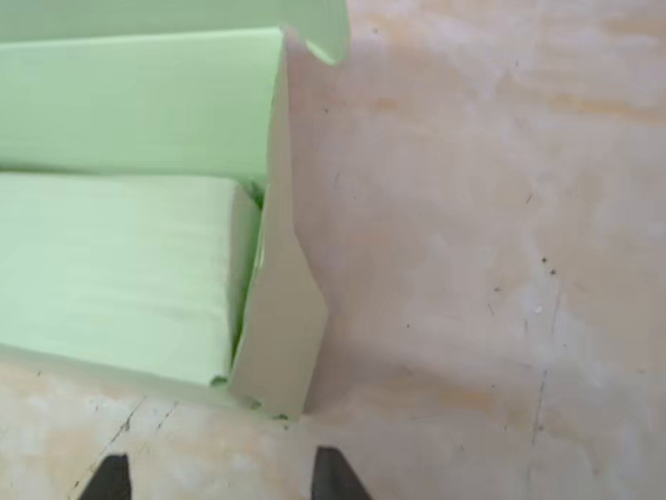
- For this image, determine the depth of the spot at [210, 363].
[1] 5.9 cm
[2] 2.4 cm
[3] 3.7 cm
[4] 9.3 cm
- 4
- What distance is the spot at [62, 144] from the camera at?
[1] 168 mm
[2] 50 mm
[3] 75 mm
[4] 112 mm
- 1
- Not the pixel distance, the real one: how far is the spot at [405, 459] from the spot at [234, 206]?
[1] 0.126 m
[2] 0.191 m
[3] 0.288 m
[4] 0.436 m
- 1
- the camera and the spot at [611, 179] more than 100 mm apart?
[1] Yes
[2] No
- 1
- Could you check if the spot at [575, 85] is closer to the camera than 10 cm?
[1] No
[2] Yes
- 1
